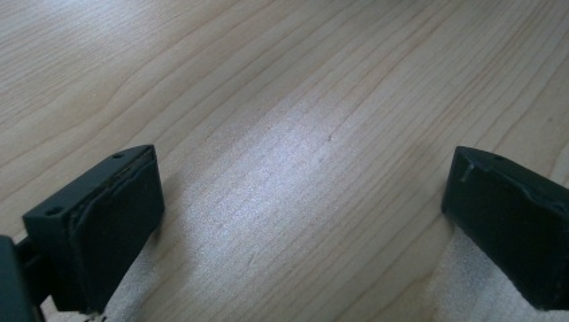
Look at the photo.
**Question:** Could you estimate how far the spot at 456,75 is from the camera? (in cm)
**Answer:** 11.9 cm

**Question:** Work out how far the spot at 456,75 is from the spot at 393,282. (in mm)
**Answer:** 87 mm

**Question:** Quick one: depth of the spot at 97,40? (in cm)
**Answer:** 12.3 cm

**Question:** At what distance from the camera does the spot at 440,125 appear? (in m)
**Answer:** 0.110 m

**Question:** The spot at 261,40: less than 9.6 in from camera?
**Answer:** yes

